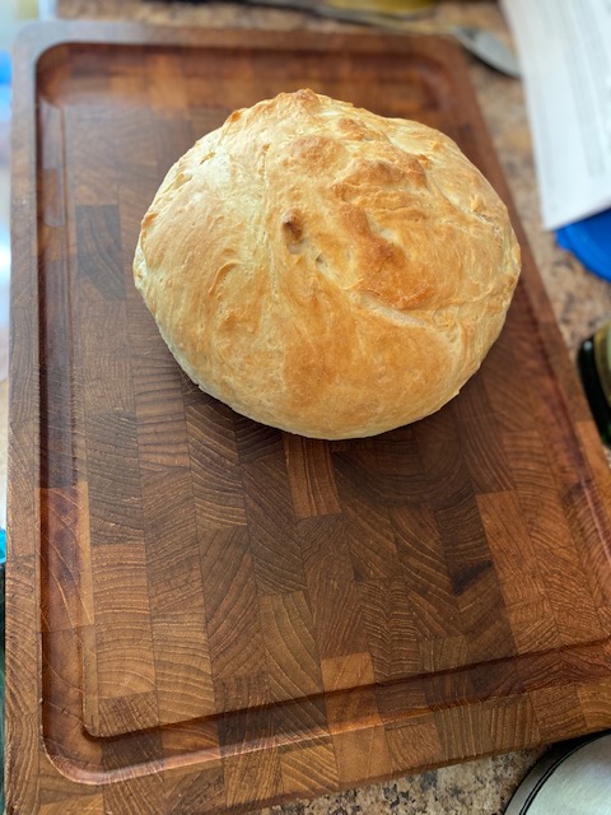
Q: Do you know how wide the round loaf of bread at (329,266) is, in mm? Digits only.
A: 205
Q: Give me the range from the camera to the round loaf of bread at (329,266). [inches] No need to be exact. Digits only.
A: 24
